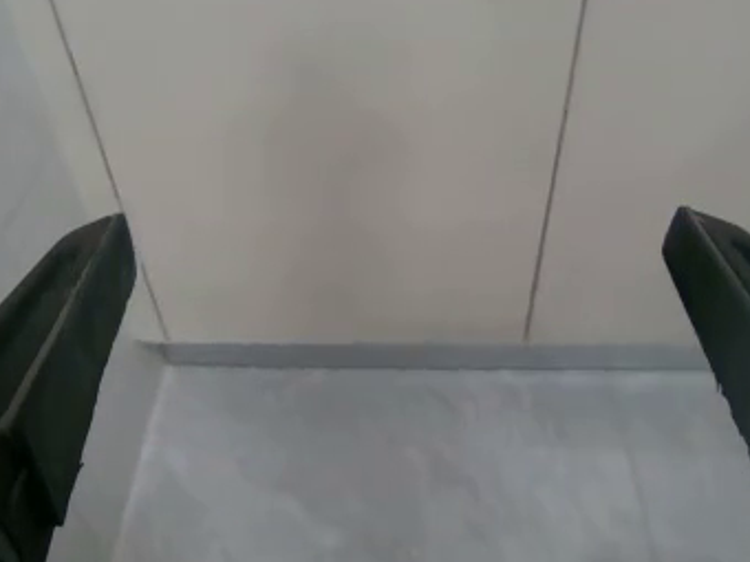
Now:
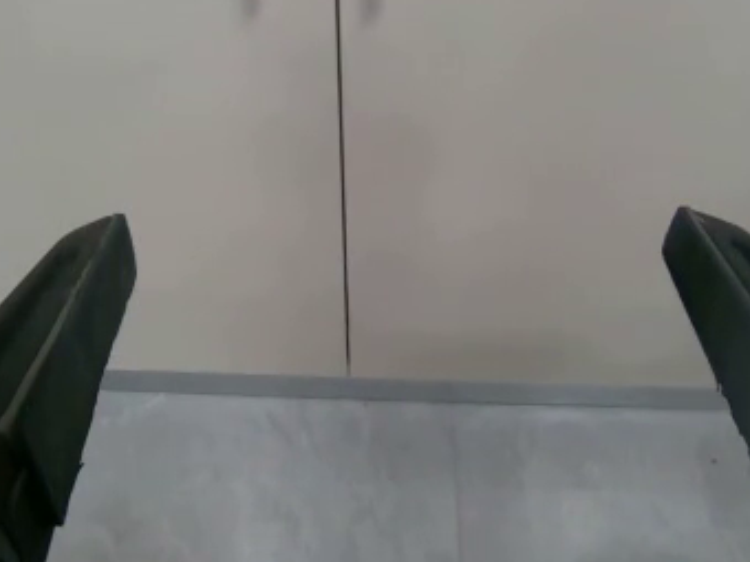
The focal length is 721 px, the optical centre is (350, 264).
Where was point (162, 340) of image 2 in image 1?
[344, 310]
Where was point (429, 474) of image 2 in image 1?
[591, 433]
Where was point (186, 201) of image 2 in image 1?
[401, 168]
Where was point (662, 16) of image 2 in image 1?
out of view
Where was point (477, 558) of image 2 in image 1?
[654, 508]
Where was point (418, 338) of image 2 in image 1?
[595, 297]
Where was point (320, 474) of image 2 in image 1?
[486, 438]
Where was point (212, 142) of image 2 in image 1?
[441, 107]
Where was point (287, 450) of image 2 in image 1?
[449, 417]
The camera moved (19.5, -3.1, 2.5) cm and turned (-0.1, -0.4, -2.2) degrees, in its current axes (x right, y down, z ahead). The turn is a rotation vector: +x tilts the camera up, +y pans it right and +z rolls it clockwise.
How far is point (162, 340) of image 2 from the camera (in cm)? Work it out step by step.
In image 1: (344, 310)
Lens distortion: small
Corrected for the turn = (344, 310) rotated by (0.1, 0.4, 2.2) degrees = (347, 309)
Shift in x = 347 - 162 = 185 px
Pixels from centre = 347 - 350 = -3 px
Depth = (focal length · move right - pixels from centre · move ahead) / shift = (721 · 19.5 - (-3) · 2.5) / 185 = (14059.5 - (-7.5)) / 185 = 14067 / 185 = 76.0 cm
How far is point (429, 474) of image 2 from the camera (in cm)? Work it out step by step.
In image 1: (591, 433)
Lens distortion: small
Corrected for the turn = (591, 433) rotated by (0.1, 0.4, 2.2) degrees = (590, 441)
Shift in x = 590 - 429 = 161 px
Pixels from centre = 590 - 350 = 240 px
Depth = (focal length · move right - pixels from centre · move ahead) / shift = (721 · 19.5 - 240 · 2.5) / 161 = (14059.5 - 600) / 161 = 13459.5 / 161 = 83.6 cm
